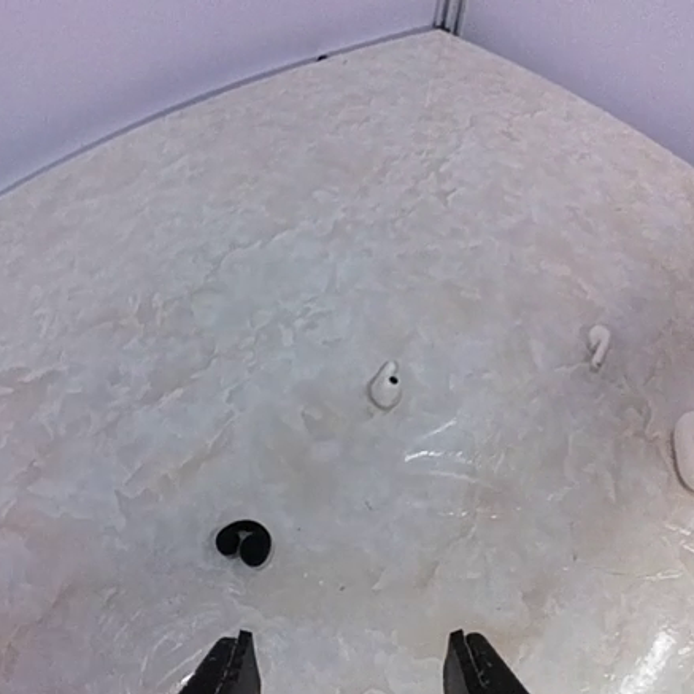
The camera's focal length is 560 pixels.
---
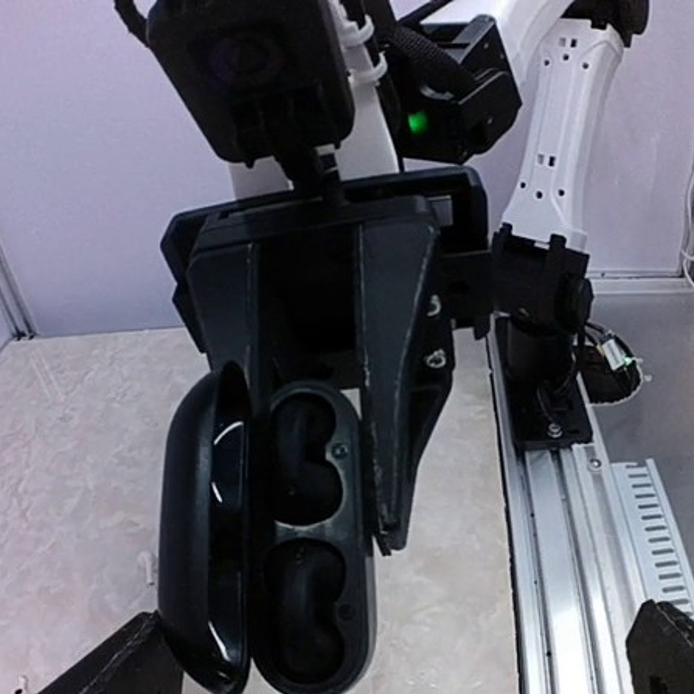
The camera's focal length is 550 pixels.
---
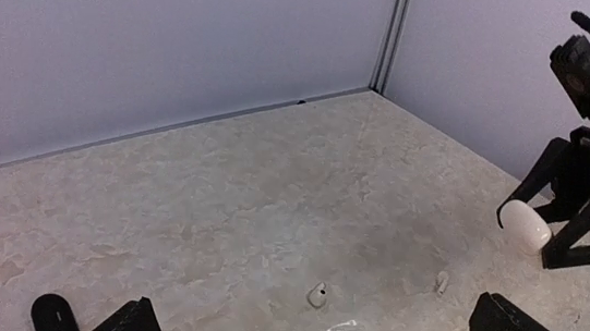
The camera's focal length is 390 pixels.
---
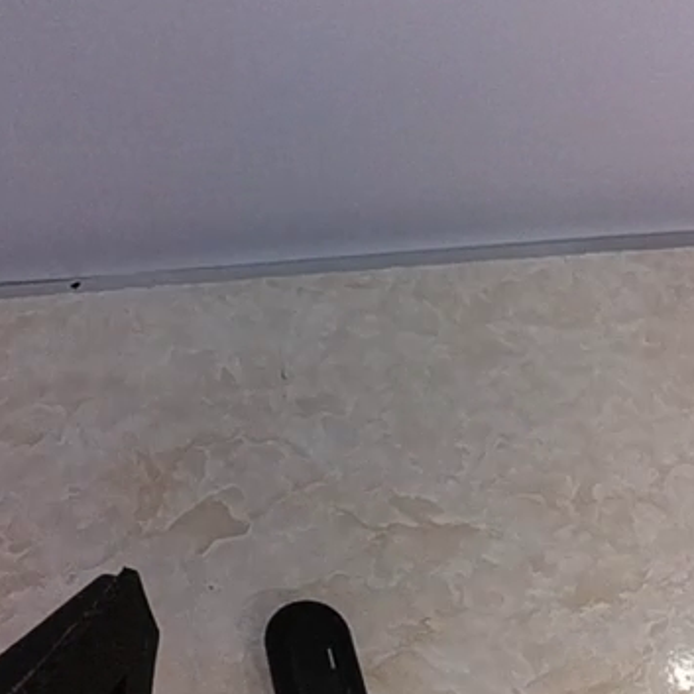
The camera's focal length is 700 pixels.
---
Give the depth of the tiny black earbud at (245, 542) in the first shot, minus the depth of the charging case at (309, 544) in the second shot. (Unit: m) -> 0.156
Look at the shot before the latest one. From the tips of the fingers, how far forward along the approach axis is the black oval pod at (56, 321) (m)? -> 0.093
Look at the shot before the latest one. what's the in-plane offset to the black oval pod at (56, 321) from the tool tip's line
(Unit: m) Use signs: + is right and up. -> [-0.214, -0.165]
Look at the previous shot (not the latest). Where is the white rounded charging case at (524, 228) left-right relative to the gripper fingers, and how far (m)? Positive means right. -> 0.130
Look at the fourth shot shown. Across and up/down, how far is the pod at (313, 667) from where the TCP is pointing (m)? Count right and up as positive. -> [-0.049, -0.183]
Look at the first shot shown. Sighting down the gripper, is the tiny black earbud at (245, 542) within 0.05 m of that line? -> Nope.
